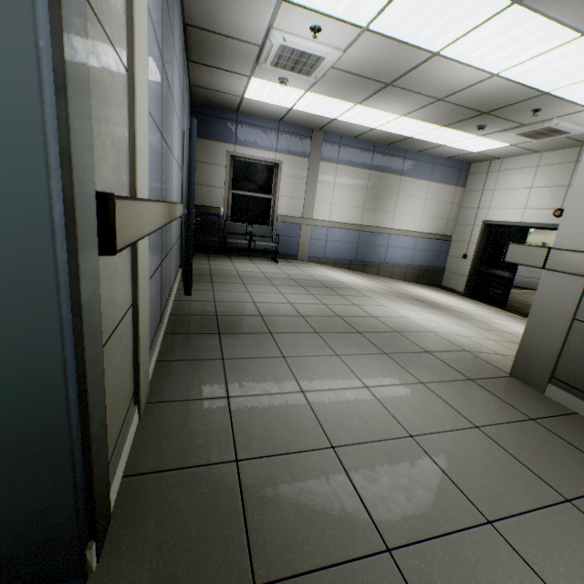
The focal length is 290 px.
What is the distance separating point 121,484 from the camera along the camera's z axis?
1207 mm

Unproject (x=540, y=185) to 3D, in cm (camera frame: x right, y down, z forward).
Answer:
(595, -255, 699)

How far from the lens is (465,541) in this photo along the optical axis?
114 centimetres

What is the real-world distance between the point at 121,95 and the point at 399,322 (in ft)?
11.5

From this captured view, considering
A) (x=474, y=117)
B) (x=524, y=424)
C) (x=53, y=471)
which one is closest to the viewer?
(x=53, y=471)

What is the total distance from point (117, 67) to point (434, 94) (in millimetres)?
5240

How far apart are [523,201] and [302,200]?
18.2 ft

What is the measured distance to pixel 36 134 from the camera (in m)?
0.57

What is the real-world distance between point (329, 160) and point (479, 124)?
3.28 m

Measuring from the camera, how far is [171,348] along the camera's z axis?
93.6 inches

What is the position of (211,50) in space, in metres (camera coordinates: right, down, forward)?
(-1.16, -3.45, 4.18)

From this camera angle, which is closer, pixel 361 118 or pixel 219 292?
pixel 219 292

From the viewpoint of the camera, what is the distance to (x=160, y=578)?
0.92 meters

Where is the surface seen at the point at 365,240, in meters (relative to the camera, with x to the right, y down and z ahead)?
(2.14, -1.50, 8.52)

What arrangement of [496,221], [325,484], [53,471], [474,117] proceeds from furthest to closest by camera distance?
[496,221] > [474,117] > [325,484] > [53,471]

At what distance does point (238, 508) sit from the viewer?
3.82 feet

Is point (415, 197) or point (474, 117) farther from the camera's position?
point (415, 197)

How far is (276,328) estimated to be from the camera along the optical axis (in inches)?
120

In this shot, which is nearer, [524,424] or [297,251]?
[524,424]

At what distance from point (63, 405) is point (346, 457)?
4.15 feet

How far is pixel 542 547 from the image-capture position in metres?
1.16

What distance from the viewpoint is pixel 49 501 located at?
783 millimetres

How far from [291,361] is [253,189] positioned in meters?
6.03
